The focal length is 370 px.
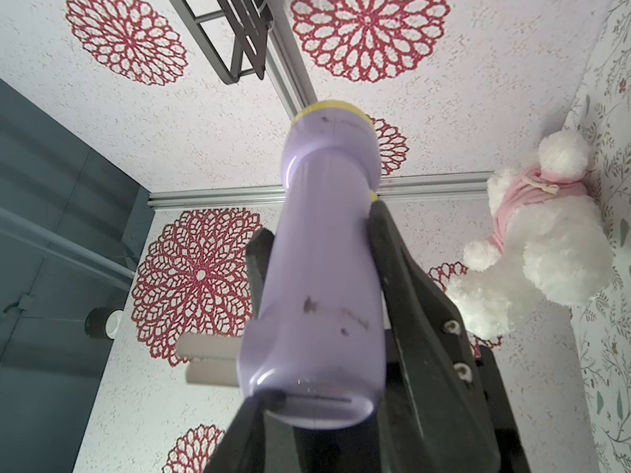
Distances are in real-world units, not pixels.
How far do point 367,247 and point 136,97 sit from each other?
682 millimetres

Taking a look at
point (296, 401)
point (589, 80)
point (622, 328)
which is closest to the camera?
point (296, 401)

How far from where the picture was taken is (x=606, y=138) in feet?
1.333

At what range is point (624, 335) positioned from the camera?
0.398m

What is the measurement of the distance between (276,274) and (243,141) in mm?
675

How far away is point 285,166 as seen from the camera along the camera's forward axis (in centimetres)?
15.6

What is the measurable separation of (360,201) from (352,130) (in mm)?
42

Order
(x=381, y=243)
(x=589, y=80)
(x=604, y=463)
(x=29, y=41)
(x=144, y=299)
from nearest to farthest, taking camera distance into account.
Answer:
(x=381, y=243), (x=589, y=80), (x=604, y=463), (x=29, y=41), (x=144, y=299)

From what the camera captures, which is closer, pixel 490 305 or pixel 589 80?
pixel 490 305

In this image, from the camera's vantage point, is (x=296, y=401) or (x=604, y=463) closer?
(x=296, y=401)

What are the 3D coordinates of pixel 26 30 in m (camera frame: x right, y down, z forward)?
(-0.438, -0.292, 0.542)

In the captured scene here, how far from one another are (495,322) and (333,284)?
14.84 inches

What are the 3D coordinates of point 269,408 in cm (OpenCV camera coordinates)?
(-1.1, 3.8, 9.0)

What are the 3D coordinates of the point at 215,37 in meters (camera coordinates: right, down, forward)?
(-0.146, -0.272, 0.519)

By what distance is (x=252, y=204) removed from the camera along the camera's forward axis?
3.003 ft

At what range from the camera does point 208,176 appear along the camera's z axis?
0.877 meters

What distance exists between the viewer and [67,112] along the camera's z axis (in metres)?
0.707

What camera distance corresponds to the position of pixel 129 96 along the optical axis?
651 mm

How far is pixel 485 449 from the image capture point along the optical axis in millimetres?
104

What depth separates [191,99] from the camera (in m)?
0.641

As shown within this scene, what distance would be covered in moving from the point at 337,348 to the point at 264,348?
0.017 m

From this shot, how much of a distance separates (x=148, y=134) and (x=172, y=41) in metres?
0.264

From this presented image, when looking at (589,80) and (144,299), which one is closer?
(589,80)
